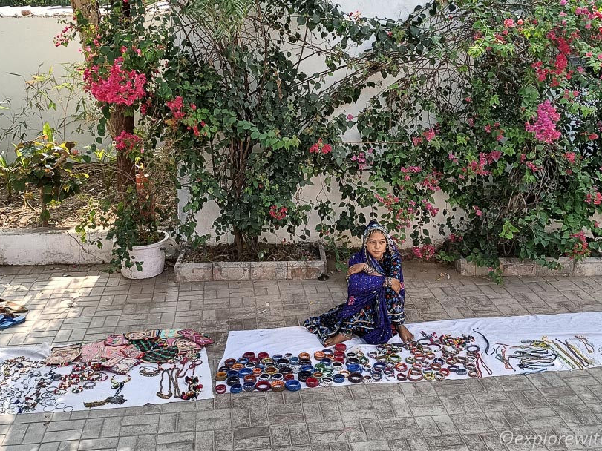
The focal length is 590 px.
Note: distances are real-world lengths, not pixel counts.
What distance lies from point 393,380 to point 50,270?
3.68m

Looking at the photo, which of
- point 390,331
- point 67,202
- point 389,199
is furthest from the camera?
point 67,202

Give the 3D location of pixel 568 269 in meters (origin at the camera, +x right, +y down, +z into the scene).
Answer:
(2.72, 0.45, 5.99)

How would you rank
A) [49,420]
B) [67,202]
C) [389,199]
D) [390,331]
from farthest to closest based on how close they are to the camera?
[67,202], [389,199], [390,331], [49,420]

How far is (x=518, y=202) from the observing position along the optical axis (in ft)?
19.3

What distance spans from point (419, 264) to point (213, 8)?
330cm

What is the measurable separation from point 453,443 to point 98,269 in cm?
393

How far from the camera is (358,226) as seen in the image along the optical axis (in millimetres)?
5988

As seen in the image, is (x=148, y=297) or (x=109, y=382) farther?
(x=148, y=297)

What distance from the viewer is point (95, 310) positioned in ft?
16.6

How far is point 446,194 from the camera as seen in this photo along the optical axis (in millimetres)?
6272

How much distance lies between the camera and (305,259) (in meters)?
5.89

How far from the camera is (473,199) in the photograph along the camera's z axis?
19.6 ft

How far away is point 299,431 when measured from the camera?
3.55m

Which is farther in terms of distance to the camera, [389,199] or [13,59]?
[13,59]

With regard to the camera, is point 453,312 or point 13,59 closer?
point 453,312

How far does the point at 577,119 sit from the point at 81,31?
477cm

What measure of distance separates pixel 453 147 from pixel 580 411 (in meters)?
2.64

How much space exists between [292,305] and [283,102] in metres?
1.83

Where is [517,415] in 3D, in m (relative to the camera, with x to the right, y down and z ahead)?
(1.37, 1.20, 3.73)

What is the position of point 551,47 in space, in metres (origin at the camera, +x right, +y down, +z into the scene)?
(2.27, -1.61, 5.33)

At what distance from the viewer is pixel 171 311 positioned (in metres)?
5.08

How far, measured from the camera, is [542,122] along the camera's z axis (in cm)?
525
